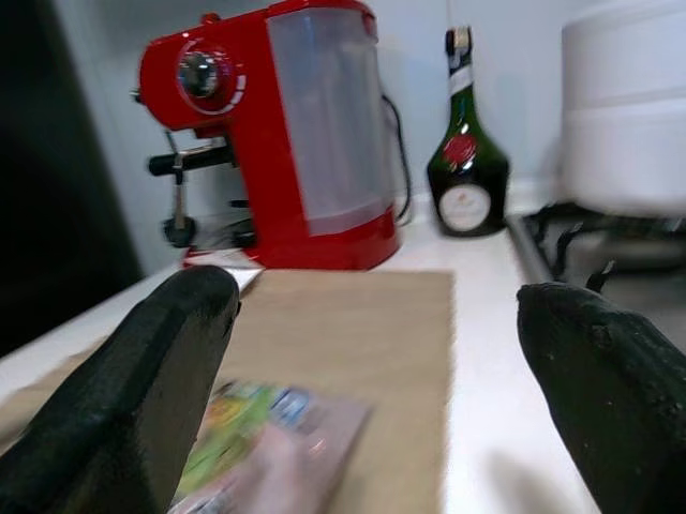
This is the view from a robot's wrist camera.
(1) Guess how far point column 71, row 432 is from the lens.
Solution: Looks like 5.3 cm.
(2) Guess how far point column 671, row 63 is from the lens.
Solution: Looks like 30.2 cm.
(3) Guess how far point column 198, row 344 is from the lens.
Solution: Looks like 7.8 cm.
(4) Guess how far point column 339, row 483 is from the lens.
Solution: Looks like 18.7 cm.
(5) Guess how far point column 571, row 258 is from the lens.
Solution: Looks like 35.2 cm.
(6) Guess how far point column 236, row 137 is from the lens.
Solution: Looks like 44.6 cm.
